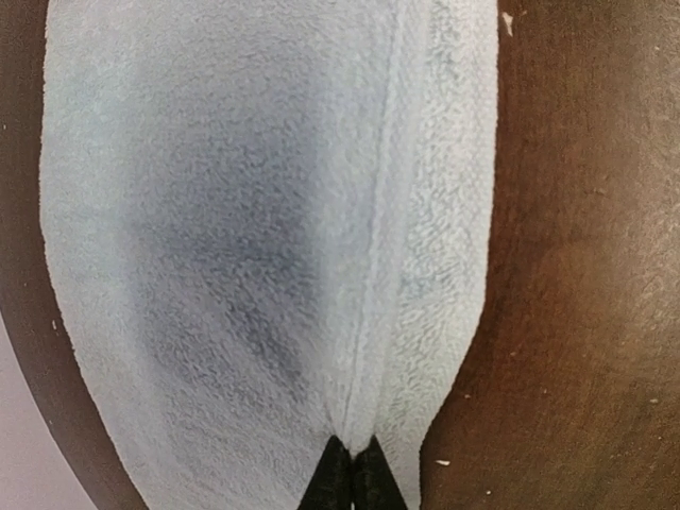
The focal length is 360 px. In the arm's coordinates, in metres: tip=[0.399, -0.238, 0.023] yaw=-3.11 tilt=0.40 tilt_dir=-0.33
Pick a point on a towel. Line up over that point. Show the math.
Towel: pixel (268, 169)
Going straight down, the gripper lands at: (368, 423)
Offset right in the picture ≈ -0.022 m
Offset up in the picture ≈ 0.076 m
Picture right, in the arm's axes = (cos(yaw), sin(yaw)) = (cos(-3.11), sin(-3.11)) = (-1.000, -0.032)
Picture up, in the arm's axes = (-sin(yaw), cos(yaw)) = (0.032, -1.000)
Move = offset right · picture right + offset up · picture up = -0.022 · (-1.000, -0.032) + 0.076 · (0.032, -1.000) = (0.024, -0.075) m
New position = tip + move = (0.399, -0.238) + (0.024, -0.075) = (0.423, -0.313) m
Distance to move = √(0.024² + (-0.075)²) = 0.079 m
Lined up before moving (within 0.02 m)? 0.079 ≥ 0.02, so no
